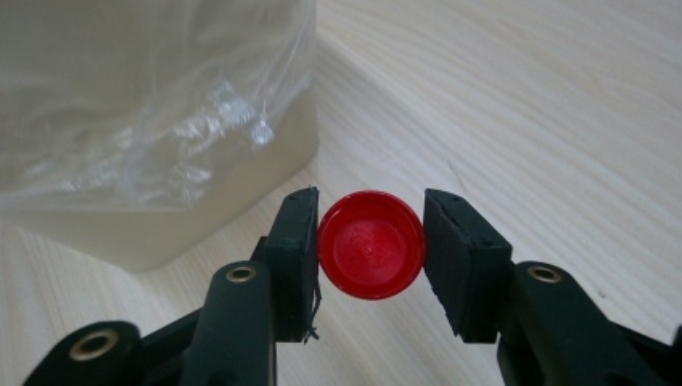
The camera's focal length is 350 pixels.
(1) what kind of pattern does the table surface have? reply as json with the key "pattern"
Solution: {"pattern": "wood grain"}
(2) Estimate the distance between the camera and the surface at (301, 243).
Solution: Estimated at 7.4cm.
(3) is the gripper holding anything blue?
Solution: no, nothing blue
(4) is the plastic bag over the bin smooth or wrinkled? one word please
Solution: wrinkled
